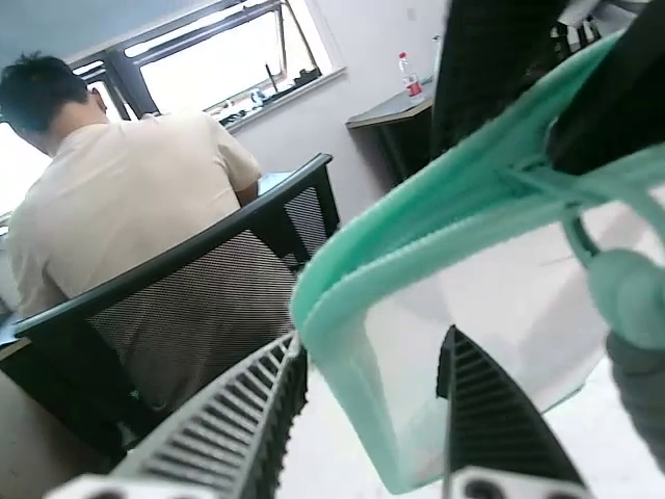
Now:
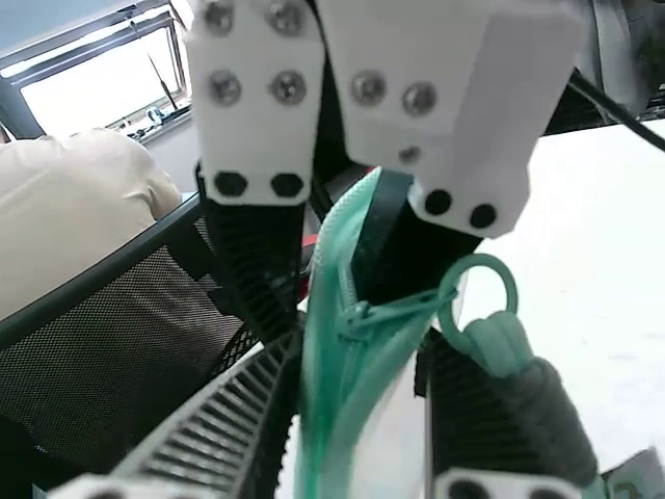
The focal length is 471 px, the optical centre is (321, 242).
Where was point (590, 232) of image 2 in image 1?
out of view
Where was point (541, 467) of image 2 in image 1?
on the gripper
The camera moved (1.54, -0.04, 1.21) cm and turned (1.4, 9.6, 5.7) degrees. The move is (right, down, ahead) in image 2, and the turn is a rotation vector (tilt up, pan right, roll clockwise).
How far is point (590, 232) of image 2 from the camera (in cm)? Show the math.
Same point in image 1: out of view, so can't triangulate
Depth by eye ≈ 38.8 cm
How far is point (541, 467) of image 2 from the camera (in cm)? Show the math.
Same point in image 1: it moves with the camera, so can't triangulate
Depth by eye ≈ 7.7 cm
